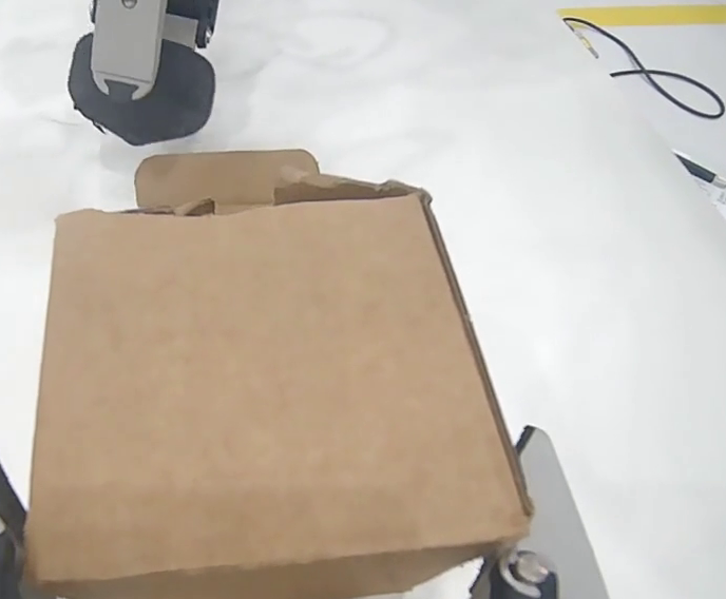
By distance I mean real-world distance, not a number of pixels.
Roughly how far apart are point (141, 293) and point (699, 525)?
7.36 inches

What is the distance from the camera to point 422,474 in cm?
8.2

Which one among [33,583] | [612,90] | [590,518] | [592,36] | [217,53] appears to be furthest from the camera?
[592,36]

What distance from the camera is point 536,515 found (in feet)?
0.31

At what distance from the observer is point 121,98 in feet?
0.61

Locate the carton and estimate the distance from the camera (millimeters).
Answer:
(252,369), 88 millimeters

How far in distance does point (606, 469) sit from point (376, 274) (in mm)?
124

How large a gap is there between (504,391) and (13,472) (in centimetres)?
17.4

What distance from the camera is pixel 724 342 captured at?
8.86 inches

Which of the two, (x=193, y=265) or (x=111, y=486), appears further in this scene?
(x=193, y=265)

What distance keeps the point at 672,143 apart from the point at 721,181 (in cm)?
21.1

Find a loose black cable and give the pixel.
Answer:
[666,80]

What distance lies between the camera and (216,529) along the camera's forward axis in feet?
0.23

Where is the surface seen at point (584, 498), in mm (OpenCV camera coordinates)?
(73, 65, 171)

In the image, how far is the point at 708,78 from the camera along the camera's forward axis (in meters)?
1.56

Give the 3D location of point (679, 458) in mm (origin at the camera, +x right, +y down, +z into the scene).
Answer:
(109, 55, 187)

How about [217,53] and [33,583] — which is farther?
[217,53]

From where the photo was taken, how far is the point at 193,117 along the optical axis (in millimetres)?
211

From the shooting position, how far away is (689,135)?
4.566 ft
